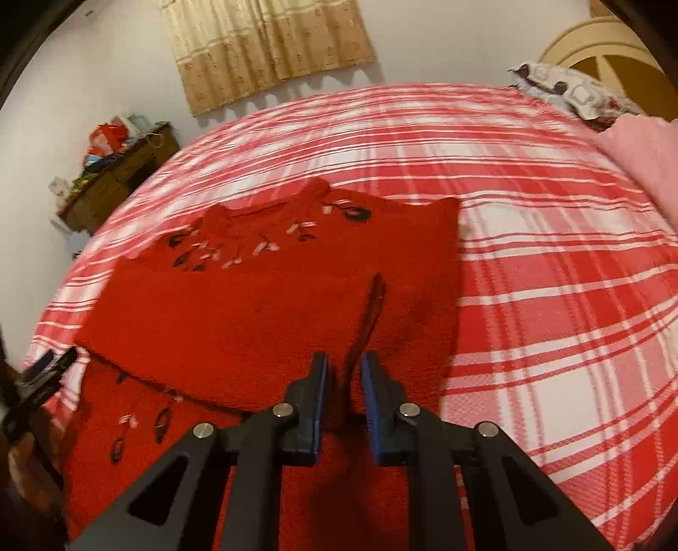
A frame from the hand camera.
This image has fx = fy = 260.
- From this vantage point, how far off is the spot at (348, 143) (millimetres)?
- About 370 mm
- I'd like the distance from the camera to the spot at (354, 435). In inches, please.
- About 4.7 in
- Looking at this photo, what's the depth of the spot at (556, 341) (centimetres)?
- About 12.4 cm
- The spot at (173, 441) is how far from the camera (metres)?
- About 0.128 m
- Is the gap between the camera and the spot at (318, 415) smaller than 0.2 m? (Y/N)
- Y
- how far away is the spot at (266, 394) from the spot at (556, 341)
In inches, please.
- About 7.1 in
